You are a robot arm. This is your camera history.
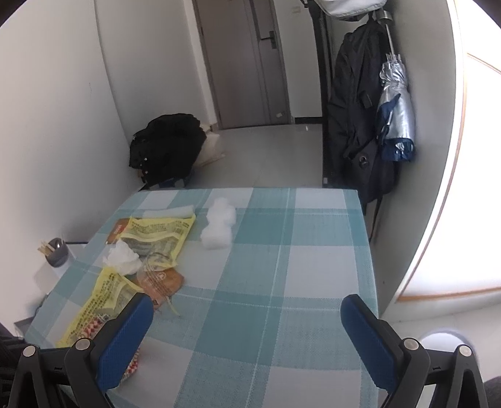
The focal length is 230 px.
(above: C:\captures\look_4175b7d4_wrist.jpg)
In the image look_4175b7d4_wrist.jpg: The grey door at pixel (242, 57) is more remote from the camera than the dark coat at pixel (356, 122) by 164.4 centimetres.
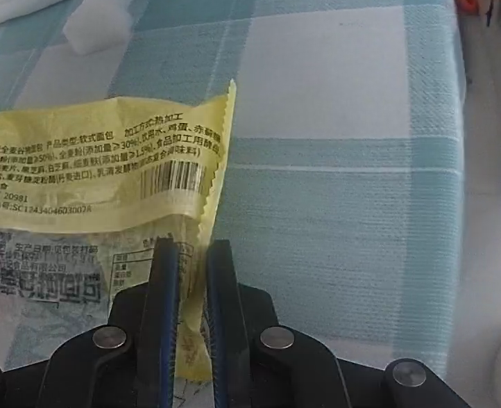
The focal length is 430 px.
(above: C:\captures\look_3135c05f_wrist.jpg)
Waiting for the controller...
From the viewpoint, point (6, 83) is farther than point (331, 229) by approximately 10.3 centimetres.
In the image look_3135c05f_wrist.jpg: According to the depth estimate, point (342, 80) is 16.6 centimetres from the camera.
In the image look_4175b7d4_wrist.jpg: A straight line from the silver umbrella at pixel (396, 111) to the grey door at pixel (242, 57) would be 227.4 centimetres long.
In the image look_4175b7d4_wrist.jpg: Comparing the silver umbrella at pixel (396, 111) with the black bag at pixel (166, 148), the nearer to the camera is the silver umbrella.
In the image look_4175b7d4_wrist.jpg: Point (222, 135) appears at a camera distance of 235.0 centimetres.
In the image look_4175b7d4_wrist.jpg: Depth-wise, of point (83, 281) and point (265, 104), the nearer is point (83, 281).
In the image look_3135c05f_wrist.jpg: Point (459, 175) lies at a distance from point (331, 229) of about 4.8 centimetres.
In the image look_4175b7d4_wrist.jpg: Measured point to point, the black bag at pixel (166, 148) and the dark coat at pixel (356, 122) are 96.1 centimetres apart.
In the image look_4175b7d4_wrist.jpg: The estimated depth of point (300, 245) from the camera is 25.8 centimetres.
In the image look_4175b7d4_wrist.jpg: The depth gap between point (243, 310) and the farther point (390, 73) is 12.4 centimetres.
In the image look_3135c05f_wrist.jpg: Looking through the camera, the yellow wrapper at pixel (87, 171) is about 14.6 centimetres away.
